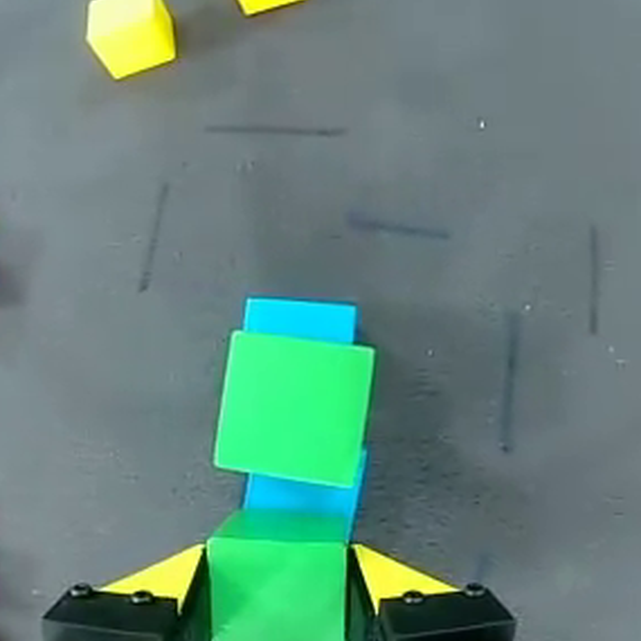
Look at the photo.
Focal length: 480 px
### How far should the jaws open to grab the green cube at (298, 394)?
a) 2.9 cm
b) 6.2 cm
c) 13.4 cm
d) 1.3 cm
a

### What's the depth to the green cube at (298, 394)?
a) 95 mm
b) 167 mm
a

